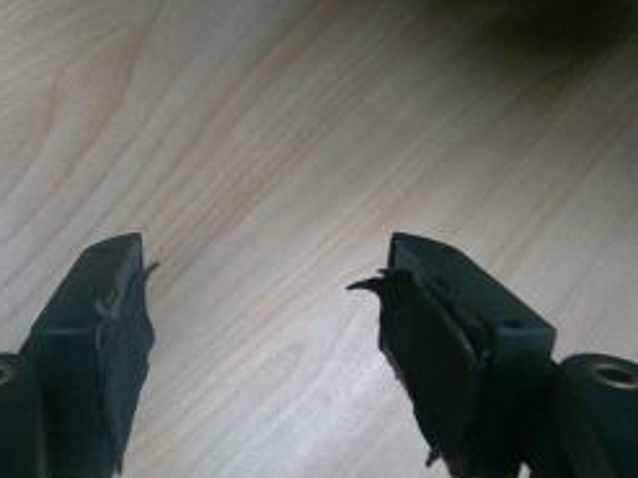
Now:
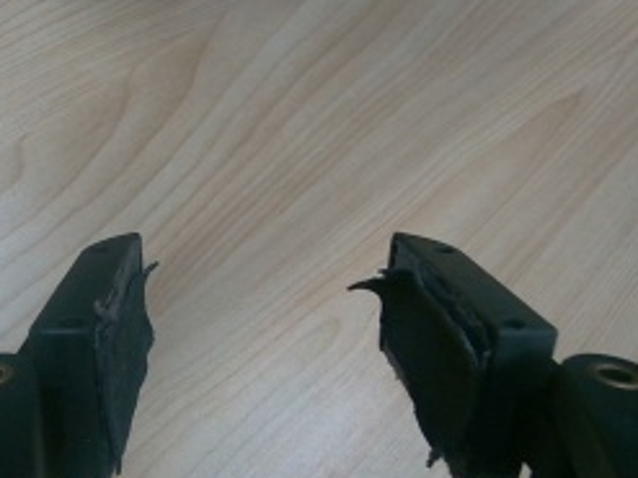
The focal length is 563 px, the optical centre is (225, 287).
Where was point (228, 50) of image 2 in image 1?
[169, 43]
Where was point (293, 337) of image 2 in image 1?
[251, 367]
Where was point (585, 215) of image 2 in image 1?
[579, 203]
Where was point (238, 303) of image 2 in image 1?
[189, 334]
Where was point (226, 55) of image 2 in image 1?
[166, 49]
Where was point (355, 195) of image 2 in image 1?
[317, 200]
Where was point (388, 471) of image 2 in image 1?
out of view
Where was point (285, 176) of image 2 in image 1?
[238, 185]
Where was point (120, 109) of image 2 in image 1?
[47, 122]
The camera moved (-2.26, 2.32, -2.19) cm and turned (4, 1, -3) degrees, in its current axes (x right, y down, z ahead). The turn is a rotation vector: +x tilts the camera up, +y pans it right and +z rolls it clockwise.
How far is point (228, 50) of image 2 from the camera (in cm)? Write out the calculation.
Match in image 1: (169, 43)
Lens distortion: small
Corrected for the turn = (169, 43) rotated by (-4, -1, 3) degrees = (172, 85)
Disparity in x = 172 - 228 = -56 px
Pixels from centre = 172 - 225 = -53 px
Depth = (focal length · move right - pixels from centre · move ahead) / disparity = (563 · (-2.26) - (-53) · (-2.19)) / (-56) = (-1272.38 - 116.07) / (-56) = -1388.45 / (-56) = 24.8 cm
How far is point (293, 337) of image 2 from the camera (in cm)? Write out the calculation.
Match in image 1: (251, 367)
Lens distortion: small
Corrected for the turn = (251, 367) rotated by (-4, -1, 3) degrees = (236, 409)
Disparity in y = 409 - 337 = 72 px
Pixels from centre = 409 - 287 = 122 px
Depth = (focal length · move down - pixels from centre · move ahead) / disparity = (563 · 2.32 - 122 · (-2.19)) / 72 = (1306.16 - (-267.18)) / 72 = 1573.34 / 72 = 21.9 cm
